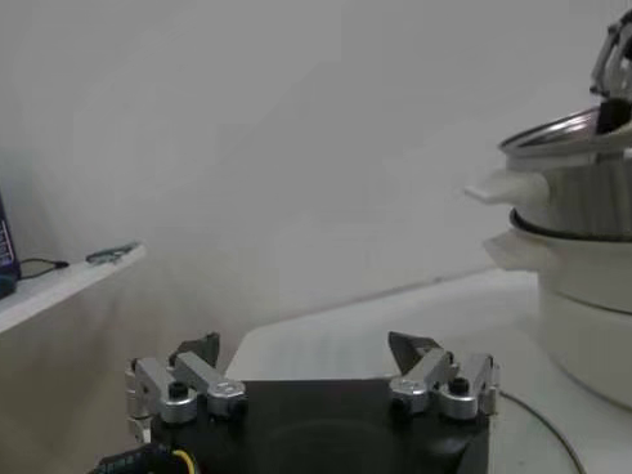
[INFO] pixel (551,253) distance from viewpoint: 0.356 m
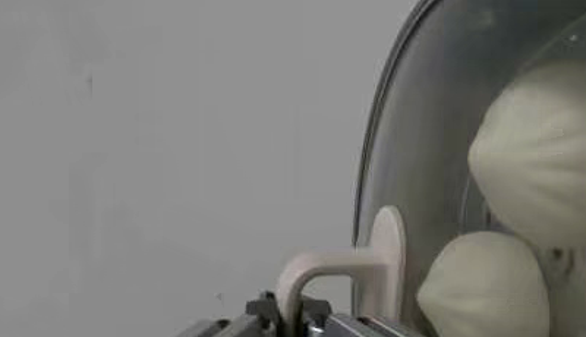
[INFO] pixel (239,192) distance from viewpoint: 0.504 m
